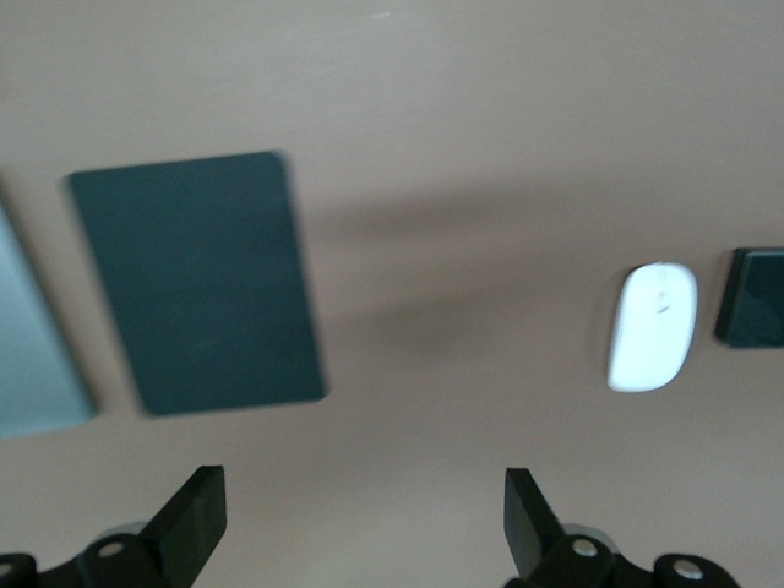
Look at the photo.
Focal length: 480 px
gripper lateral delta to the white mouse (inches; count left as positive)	-9
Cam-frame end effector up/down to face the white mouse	up
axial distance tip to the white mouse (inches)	9
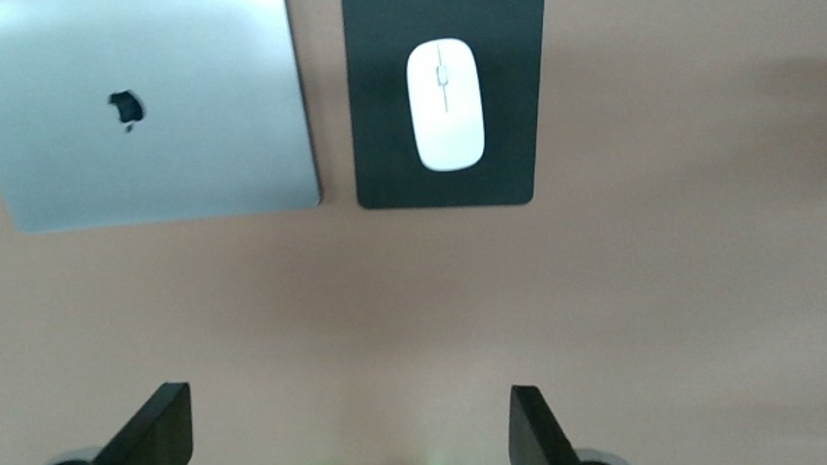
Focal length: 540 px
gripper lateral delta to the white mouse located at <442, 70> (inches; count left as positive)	-2
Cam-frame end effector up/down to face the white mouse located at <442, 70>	up
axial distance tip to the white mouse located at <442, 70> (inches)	12
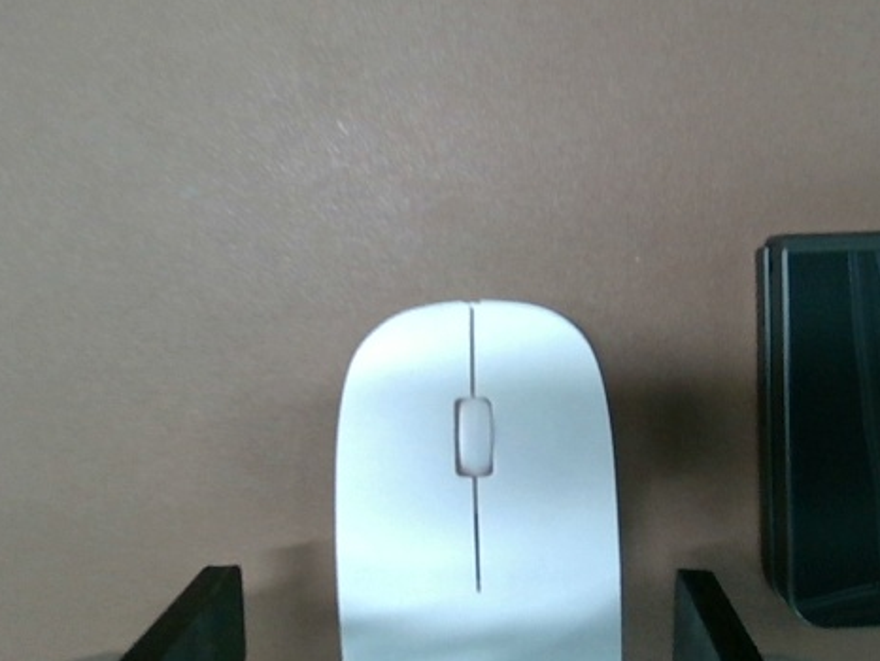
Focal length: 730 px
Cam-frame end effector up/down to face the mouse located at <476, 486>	up
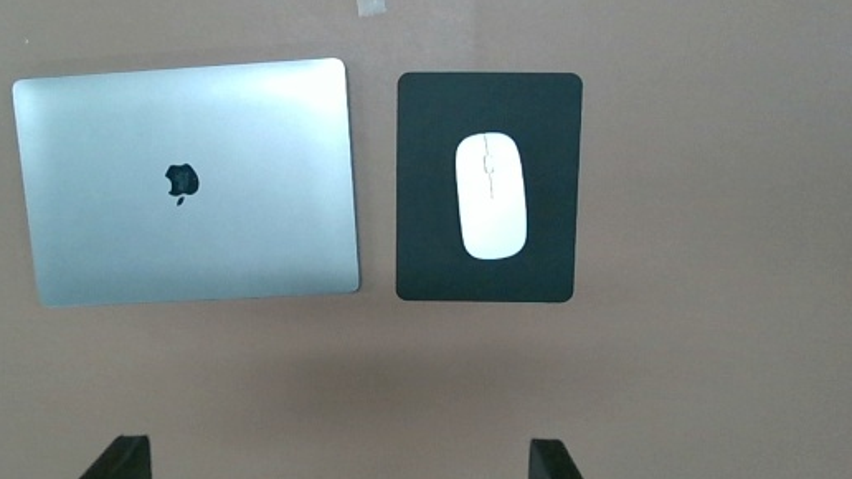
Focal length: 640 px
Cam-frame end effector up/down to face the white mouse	up
